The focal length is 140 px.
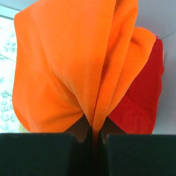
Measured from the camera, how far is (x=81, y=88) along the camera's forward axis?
0.099m

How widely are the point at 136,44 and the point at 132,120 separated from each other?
8.14 inches

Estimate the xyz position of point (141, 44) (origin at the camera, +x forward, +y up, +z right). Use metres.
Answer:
(0.105, 0.033, 0.040)

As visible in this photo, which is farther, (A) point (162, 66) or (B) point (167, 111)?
(B) point (167, 111)

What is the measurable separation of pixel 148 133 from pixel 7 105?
1.021 feet

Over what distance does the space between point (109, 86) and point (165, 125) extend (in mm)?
267

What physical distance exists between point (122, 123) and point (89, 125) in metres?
0.200

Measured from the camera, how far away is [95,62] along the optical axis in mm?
91

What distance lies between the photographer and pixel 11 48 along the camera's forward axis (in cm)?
33.6

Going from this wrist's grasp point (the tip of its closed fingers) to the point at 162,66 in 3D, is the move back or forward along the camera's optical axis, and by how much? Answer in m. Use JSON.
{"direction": "forward", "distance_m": 0.117}

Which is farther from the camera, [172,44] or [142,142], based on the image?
[172,44]

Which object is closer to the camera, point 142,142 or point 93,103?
point 142,142

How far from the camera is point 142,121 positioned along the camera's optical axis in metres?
0.283

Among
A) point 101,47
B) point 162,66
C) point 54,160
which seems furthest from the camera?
point 162,66

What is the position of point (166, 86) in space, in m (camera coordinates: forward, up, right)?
(0.314, 0.004, 0.177)

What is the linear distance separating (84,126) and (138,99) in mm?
216

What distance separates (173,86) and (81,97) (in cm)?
26.9

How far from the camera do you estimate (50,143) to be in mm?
33

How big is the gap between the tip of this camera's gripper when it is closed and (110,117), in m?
0.131

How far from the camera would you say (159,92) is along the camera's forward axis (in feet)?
0.901

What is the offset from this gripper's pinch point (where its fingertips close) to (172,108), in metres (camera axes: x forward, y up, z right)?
(0.134, -0.022, 0.166)

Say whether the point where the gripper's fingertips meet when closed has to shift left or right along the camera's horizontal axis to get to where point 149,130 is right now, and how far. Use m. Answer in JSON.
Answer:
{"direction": "right", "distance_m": 0.119}

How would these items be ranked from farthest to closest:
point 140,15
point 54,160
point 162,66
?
point 140,15 → point 162,66 → point 54,160

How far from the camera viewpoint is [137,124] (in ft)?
0.926

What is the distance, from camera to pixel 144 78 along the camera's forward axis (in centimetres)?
27.2

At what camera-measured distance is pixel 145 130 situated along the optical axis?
28.6 centimetres

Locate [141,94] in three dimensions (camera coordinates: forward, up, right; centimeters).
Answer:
(27.8, -1.2, 10.6)
